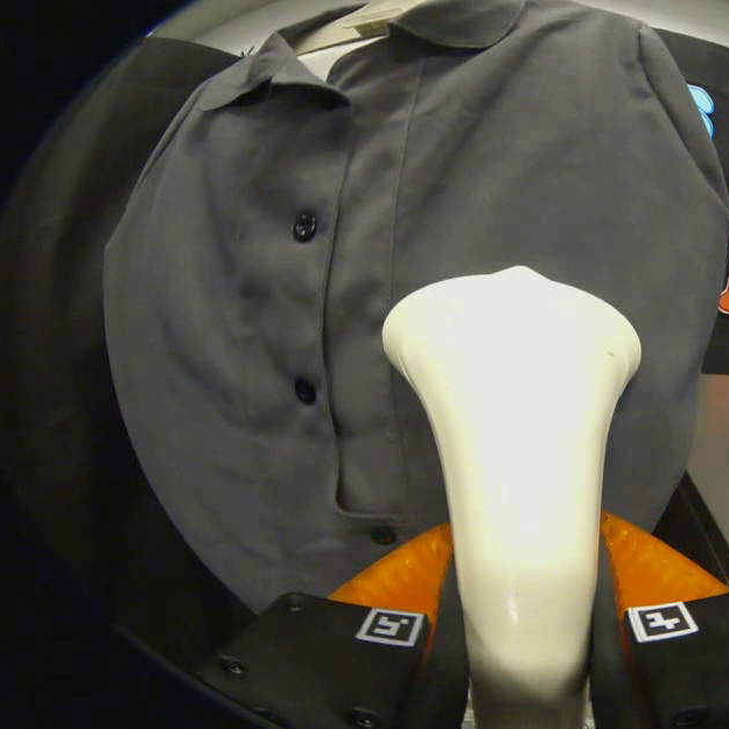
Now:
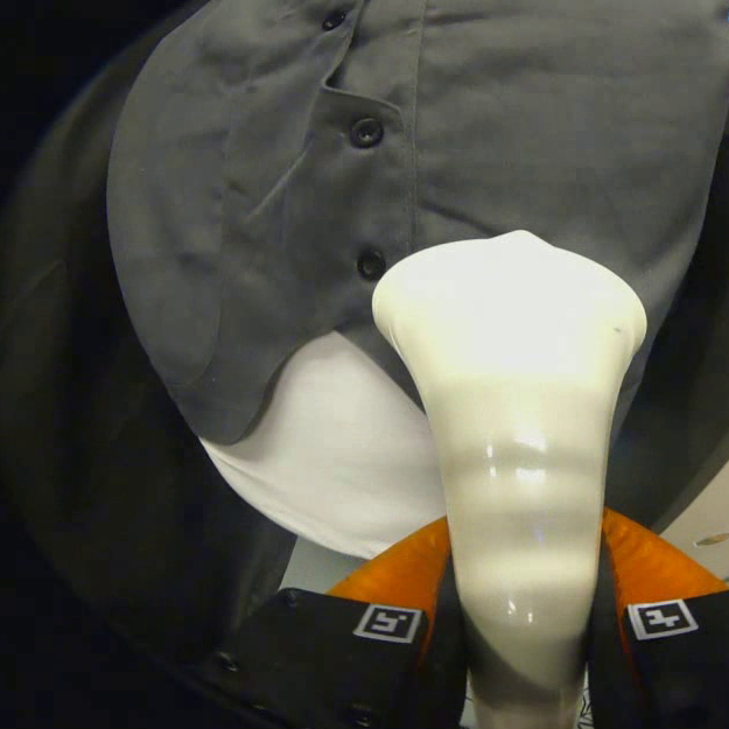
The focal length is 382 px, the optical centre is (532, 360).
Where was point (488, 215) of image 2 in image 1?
hidden
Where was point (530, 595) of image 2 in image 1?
moved
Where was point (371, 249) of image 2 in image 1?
hidden
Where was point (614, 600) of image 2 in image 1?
on the gripper
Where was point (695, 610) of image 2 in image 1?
on the gripper
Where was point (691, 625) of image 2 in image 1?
on the gripper
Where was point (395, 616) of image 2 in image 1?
on the gripper
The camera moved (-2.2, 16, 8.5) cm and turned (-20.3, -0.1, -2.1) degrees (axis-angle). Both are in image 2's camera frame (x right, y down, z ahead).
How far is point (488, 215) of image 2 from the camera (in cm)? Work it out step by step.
Match in image 1: hidden, so can't triangulate
Estimated depth ≈ 16.9 cm
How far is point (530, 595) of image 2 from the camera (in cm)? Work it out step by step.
Match in image 1: it moved, so can't triangulate
Estimated depth ≈ 7.8 cm
